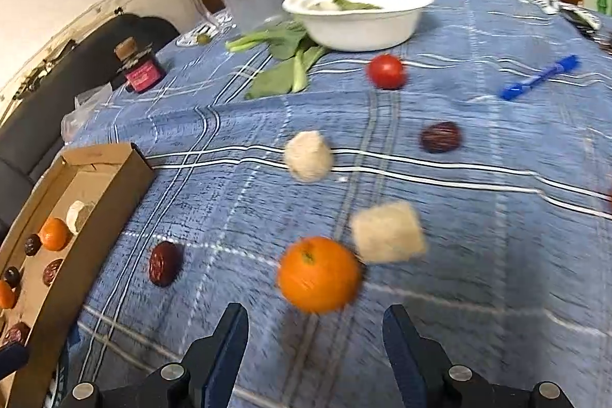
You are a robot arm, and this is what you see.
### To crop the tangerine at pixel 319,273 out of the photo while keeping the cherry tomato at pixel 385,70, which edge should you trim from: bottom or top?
Bottom.

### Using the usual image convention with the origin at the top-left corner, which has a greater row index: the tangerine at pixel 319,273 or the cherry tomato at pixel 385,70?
The tangerine.

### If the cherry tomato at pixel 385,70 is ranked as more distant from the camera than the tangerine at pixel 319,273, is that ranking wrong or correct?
Correct.

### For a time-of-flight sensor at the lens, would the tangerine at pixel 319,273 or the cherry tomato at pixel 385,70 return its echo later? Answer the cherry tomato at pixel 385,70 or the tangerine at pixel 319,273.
The cherry tomato.

